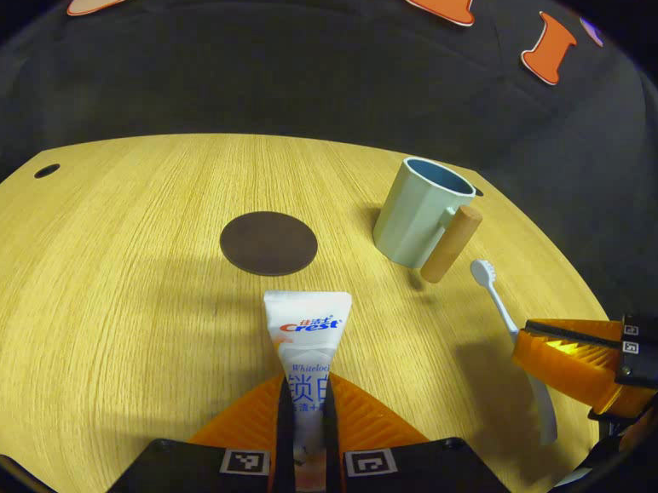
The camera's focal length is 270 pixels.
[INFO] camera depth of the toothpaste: 0.124 m.
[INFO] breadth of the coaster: 0.100 m.
